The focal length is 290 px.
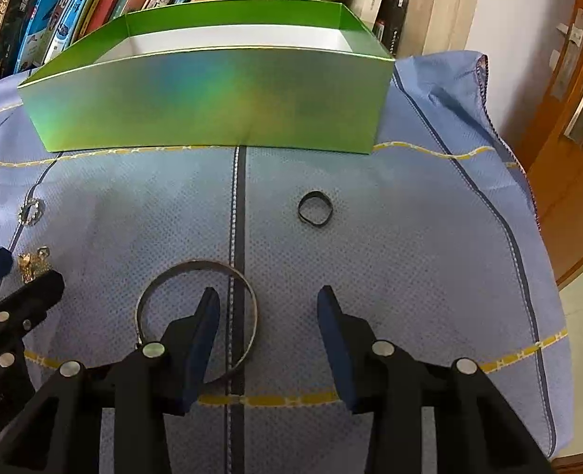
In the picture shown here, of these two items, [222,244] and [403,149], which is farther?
[403,149]

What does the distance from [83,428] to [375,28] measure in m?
0.429

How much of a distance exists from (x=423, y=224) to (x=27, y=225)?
10.38 inches

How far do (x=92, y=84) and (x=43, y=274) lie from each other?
0.414ft

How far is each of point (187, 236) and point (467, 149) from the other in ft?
0.749

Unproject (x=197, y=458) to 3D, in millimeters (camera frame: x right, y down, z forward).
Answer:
(-35, 89, 86)

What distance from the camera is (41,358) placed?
0.097m

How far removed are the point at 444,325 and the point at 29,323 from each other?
0.632 ft

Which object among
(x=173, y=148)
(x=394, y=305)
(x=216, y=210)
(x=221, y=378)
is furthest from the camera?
(x=173, y=148)

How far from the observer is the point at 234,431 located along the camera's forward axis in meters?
0.095

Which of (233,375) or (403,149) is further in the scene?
(403,149)

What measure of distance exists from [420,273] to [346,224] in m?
0.049

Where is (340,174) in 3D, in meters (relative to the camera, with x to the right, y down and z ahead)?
(0.032, -0.040, 0.182)

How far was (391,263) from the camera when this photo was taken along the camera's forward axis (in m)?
0.145

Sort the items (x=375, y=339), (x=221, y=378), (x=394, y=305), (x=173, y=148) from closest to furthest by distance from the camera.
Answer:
(x=375, y=339), (x=221, y=378), (x=394, y=305), (x=173, y=148)

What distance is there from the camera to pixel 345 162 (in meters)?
0.188

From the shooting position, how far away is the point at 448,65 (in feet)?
0.714

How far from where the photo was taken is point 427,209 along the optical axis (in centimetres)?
16.7

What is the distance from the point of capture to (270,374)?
11.1 cm

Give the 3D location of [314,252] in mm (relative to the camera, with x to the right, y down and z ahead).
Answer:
(12, 8, 148)

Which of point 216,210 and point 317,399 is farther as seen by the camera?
point 216,210

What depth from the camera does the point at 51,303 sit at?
0.105m

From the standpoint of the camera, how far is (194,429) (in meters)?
0.094
